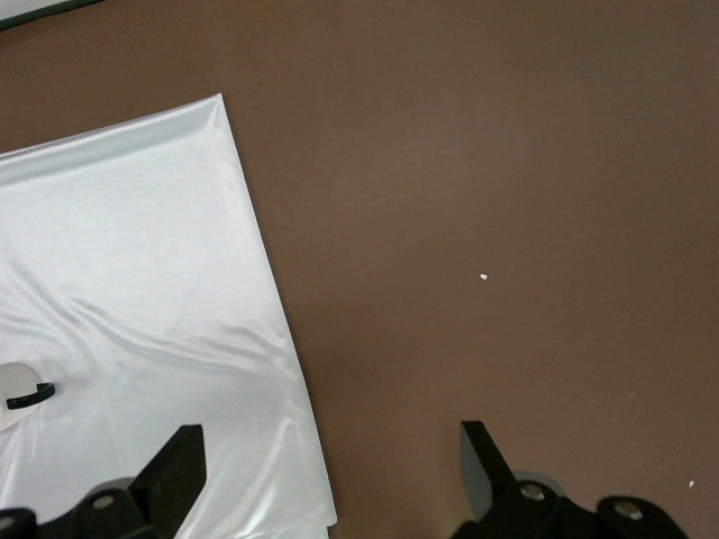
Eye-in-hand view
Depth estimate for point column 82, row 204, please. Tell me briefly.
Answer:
Looks like 25.1 inches.
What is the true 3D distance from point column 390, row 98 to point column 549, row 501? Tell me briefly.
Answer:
roughly 23.7 inches
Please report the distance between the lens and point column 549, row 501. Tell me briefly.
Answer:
Roughly 3.9 inches from the viewpoint.
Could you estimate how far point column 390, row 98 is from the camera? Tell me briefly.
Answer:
24.5 inches or so.
